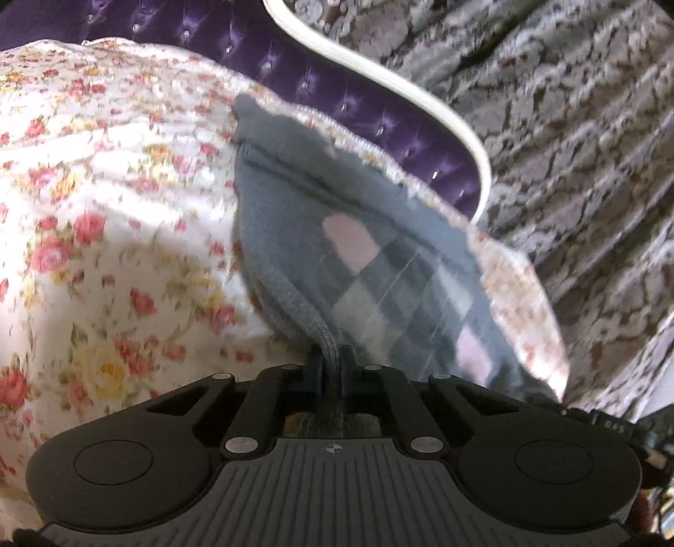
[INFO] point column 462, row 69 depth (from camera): 22 in.
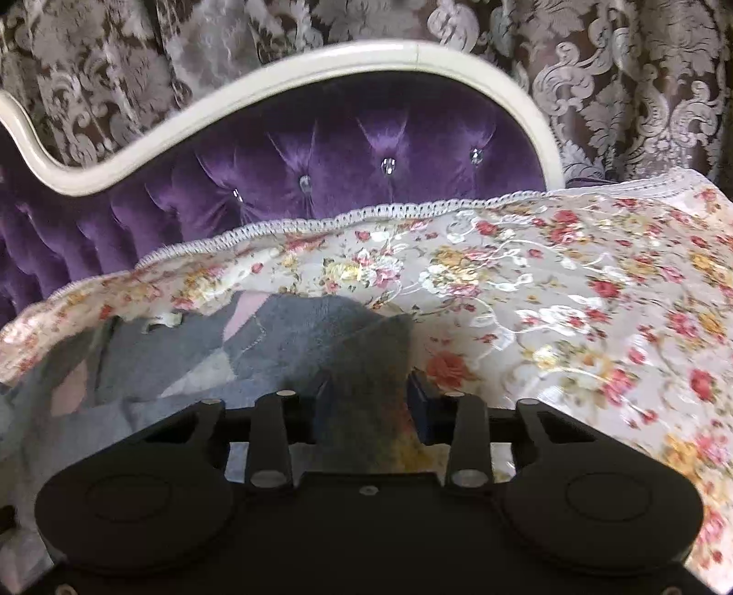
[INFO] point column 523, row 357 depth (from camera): 7 in.
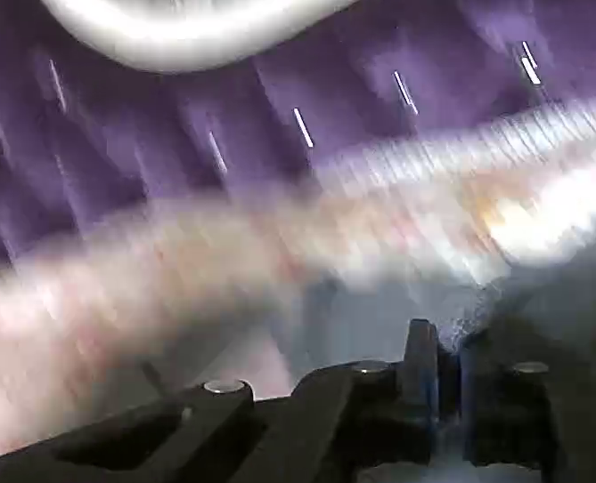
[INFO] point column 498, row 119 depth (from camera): 17 in.
